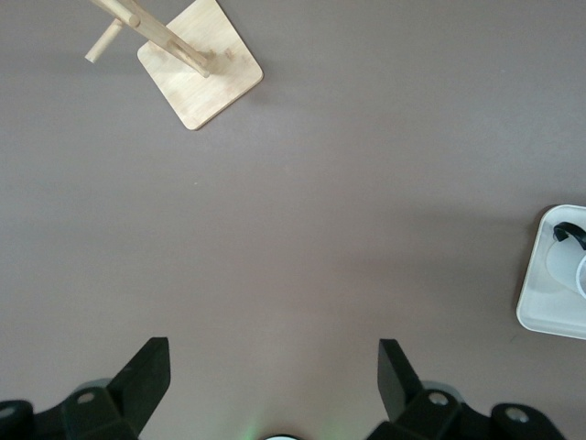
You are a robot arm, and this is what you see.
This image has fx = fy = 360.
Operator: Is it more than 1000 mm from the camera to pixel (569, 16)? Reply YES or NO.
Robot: NO
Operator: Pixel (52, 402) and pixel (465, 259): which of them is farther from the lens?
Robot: pixel (52, 402)
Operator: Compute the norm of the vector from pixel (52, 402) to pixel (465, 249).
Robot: 886 mm
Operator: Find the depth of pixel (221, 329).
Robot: 677 mm
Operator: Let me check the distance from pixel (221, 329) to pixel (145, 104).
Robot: 434 mm
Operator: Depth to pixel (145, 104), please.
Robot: 620 mm
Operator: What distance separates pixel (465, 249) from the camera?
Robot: 603 mm
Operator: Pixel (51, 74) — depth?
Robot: 629 mm
